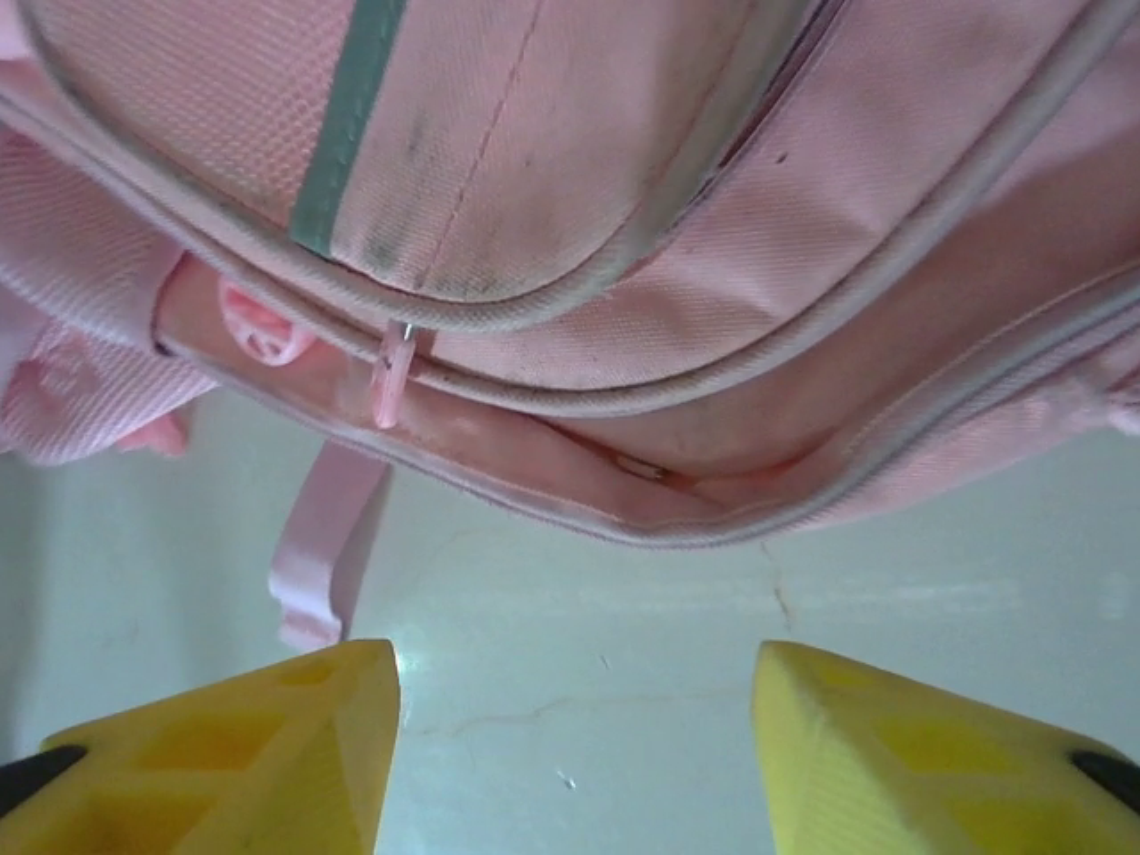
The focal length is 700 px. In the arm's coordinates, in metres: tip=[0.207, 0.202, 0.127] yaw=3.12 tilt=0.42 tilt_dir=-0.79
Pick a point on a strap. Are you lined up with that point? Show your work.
Strap: pixel (330, 544)
Where the gripper would land: (697, 476)
Gap right in the image ≈ -0.128 m
Gap up in the image ≈ -0.035 m
Image right, in the arm's axes = (cos(yaw), sin(yaw)) = (cos(3.12), sin(3.12)) = (-1.000, 0.022)
Image up, in the arm's axes = (-sin(yaw), cos(yaw)) = (-0.022, -1.000)
Move = gap right × image right + gap up × image up = -0.128 × (-1.000, 0.022) + (-0.035) × (-0.022, -1.000) = (0.129, 0.032) m
Target = tip + move = (0.207, 0.202) + (0.129, 0.032) = (0.336, 0.234) m
Length of the move = √(0.129² + 0.032²) = 0.133 m
Lined up (within 0.02 m)? 0.133 ≥ 0.02, so no
